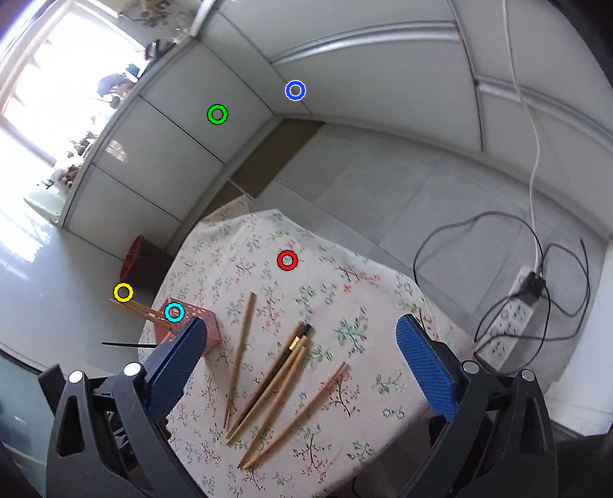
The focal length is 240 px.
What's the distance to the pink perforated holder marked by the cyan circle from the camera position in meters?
0.330 meters
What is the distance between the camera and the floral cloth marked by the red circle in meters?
0.368 meters
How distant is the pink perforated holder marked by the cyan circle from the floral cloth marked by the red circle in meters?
0.203 meters
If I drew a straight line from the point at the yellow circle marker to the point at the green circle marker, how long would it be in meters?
1.025 meters
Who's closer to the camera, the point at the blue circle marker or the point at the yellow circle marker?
the point at the blue circle marker
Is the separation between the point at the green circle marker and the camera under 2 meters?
yes
